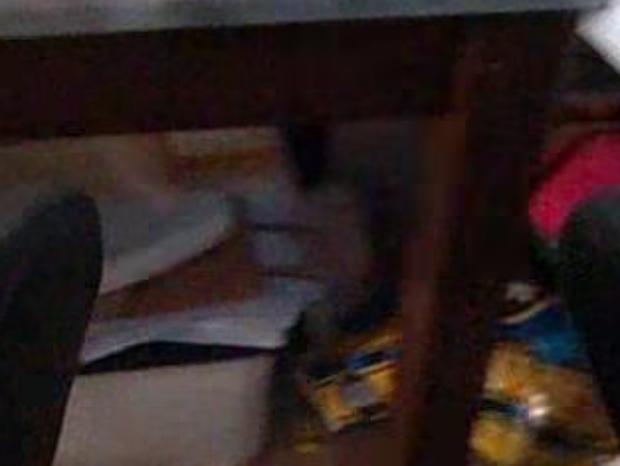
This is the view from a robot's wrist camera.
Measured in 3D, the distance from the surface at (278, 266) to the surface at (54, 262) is 85.8 cm.
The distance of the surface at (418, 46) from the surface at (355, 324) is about 63.4 cm.
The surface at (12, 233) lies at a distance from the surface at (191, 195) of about 86.8 cm.
